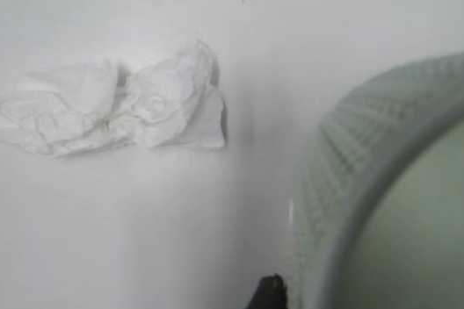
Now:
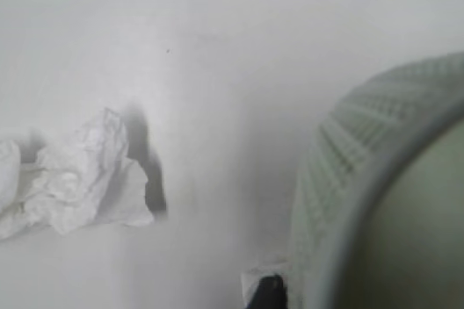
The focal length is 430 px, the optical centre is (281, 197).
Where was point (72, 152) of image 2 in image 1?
[161, 77]
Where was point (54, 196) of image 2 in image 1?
[138, 116]
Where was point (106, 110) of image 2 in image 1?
[198, 41]
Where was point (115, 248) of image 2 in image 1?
[180, 173]
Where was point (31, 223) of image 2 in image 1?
[116, 138]
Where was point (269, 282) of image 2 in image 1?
on the gripper
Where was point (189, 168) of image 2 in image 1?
[251, 106]
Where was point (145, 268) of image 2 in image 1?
[204, 193]
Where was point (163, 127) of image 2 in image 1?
[233, 68]
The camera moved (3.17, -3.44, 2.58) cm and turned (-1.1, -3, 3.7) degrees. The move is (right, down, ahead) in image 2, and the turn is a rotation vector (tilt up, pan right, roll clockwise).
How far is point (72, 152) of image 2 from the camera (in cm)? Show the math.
Match in image 1: (161, 77)
Lens distortion: small
Without the rotation = (161, 77) rotated by (1.1, 3, -3.7) degrees = (177, 77)
Parallax in x = 177 − 72 = 105 px
Pixels from centre = 177 − 281 = -104 px
Depth = (focal length × move right − pixels from centre × move ahead) ÷ parallax = (430 × 3.17 − (-104) × 2.58) ÷ 105 = (1363.1 − (-268.32)) ÷ 105 = 1631.42 ÷ 105 = 15.5 cm
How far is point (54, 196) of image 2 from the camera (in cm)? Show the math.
Match in image 1: (138, 116)
Lens distortion: small
Without the rotation = (138, 116) rotated by (1.1, 3, -3.7) degrees = (157, 117)
Parallax in x = 157 − 54 = 103 px
Pixels from centre = 157 − 281 = -124 px
Depth = (focal length × move right − pixels from centre × move ahead) ÷ parallax = (430 × 3.17 − (-124) × 2.58) ÷ 103 = (1363.1 − (-319.92)) ÷ 103 = 1683.02 ÷ 103 = 16.3 cm
